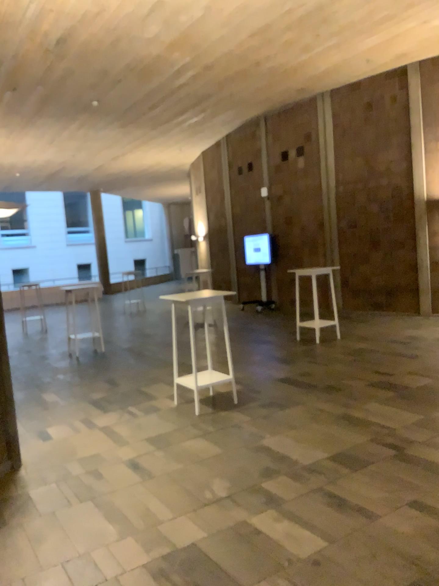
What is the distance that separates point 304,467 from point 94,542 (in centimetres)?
151

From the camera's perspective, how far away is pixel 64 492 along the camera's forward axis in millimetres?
3463

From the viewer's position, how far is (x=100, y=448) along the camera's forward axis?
4168 mm

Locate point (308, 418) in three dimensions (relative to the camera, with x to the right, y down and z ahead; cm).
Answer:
(81, 119, 445)

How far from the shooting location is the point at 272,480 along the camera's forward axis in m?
3.35

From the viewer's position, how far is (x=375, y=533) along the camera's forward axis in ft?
8.77

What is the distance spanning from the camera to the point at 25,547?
2.84 meters

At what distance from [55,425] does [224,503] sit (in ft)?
7.71

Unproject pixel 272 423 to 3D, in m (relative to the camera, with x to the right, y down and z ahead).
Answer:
(0.48, 1.22, 4.41)

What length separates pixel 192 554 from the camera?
2.63m

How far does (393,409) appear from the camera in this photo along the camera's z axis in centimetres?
452

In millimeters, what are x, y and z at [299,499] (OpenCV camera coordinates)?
(508, 1332, 3090)

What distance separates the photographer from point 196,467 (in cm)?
366

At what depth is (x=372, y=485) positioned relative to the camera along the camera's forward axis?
125 inches
